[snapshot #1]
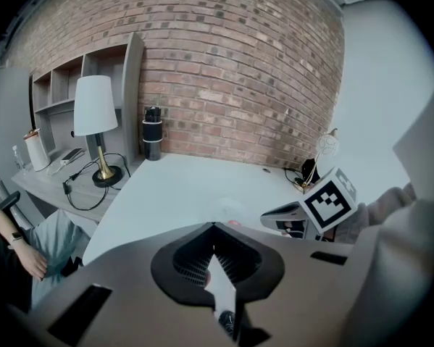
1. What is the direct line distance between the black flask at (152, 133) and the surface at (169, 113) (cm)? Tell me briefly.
About 15 centimeters, straight-line.
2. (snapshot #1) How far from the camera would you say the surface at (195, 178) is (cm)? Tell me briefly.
Around 46 centimeters.
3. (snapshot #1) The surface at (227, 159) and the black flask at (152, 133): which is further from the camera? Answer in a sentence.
The surface at (227, 159), it's more distant.
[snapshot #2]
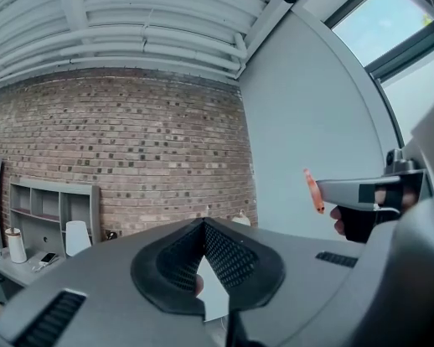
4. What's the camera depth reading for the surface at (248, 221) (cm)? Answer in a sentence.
I'd estimate 84 centimeters.
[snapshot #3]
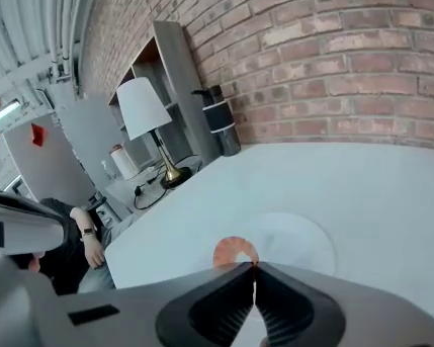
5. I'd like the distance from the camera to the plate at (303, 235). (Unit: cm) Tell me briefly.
Somewhere near 17 centimeters.
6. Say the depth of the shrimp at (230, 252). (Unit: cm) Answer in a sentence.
I'd estimate 12 centimeters.
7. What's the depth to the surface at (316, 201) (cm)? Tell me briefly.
22 centimeters from the camera.
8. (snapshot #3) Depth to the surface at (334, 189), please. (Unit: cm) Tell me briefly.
Approximately 22 centimeters.
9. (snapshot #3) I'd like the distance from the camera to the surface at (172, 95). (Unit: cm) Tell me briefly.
About 76 centimeters from the camera.
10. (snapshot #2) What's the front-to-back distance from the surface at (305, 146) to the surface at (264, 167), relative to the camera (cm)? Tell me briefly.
34 centimeters, approximately.
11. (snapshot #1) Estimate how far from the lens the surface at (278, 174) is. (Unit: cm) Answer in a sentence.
The depth is 69 centimeters.
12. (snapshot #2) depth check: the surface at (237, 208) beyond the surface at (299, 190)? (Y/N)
Y.
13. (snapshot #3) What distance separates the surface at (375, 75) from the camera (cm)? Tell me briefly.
Roughly 22 centimeters.
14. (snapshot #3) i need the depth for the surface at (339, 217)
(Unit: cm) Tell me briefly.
Somewhere near 17 centimeters.
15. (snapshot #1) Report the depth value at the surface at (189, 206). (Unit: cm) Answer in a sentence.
It's roughly 33 centimeters from the lens.
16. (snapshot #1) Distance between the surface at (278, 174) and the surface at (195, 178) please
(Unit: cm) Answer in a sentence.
My estimate is 56 centimeters.
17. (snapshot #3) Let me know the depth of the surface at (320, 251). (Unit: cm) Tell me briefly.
Around 14 centimeters.
